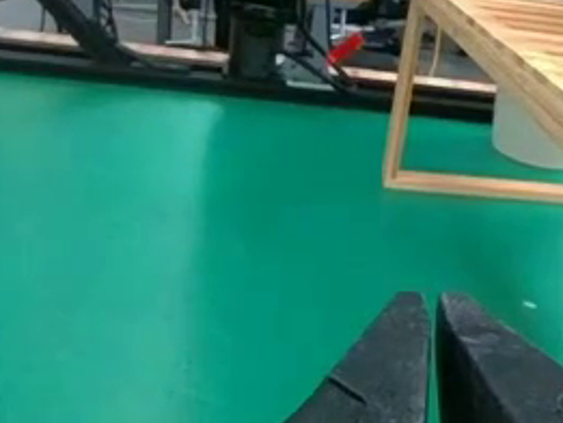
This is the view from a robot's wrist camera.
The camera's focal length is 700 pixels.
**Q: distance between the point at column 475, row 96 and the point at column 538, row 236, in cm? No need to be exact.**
31

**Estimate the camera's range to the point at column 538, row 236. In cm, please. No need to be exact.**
50

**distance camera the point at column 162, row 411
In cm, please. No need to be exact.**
32

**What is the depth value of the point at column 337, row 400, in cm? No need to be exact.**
7

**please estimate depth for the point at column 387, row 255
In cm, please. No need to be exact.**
46

